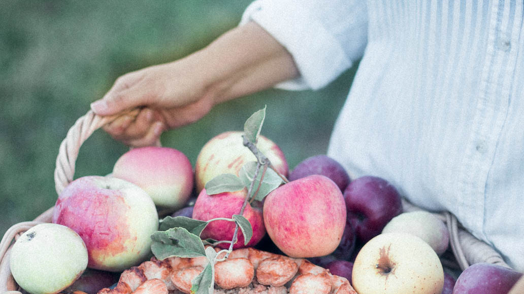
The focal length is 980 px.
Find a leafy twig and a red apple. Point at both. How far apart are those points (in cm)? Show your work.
Leafy twig: at (192, 227), depth ≈ 83.8 cm
Red apple: at (108, 220), depth ≈ 83.7 cm
Offset across the image ≈ 7.1 cm
Depth offset = 83.8 - 83.7 = 0.1 cm
Straight-line distance = √(offset across the image² + depth offset²) = √(7.1² + 0.1²) = 7.1 cm
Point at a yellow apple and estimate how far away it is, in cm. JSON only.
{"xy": [233, 157], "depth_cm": 92.7}
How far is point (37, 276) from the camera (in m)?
0.793
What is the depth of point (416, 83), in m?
0.895
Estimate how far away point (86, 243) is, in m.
0.843
